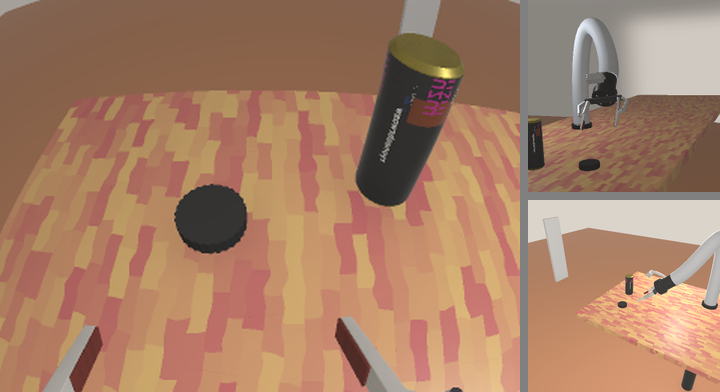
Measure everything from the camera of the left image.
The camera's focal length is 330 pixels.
The depth of point column 218, row 79 is 1782 mm.
In this image, the depth of the cap seen at column 211, row 219 is roughly 244 mm.
From the camera's viewpoint, the farther of the can seen at column 408, row 116 and point column 51, row 129 is point column 51, row 129.
From the lens, point column 248, row 129 is about 326 mm away.
Point column 327, row 375 sits 188 mm from the camera.
